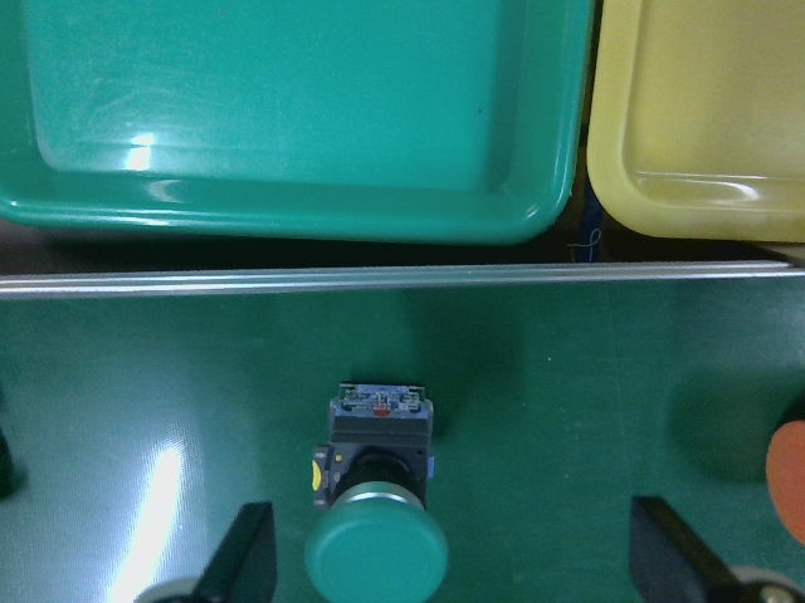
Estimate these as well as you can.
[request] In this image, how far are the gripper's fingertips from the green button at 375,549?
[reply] 25 millimeters
